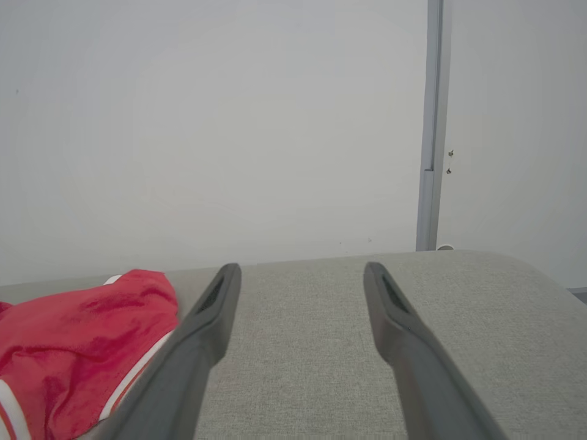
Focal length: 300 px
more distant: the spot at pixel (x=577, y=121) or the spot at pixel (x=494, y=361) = The spot at pixel (x=577, y=121)
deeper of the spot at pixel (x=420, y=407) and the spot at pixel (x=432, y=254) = The spot at pixel (x=432, y=254)
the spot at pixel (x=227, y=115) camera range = 57.3 cm
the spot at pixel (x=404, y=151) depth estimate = 59.6 cm
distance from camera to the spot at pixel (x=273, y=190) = 62.3 cm
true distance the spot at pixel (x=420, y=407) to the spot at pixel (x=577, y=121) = 82.4 cm
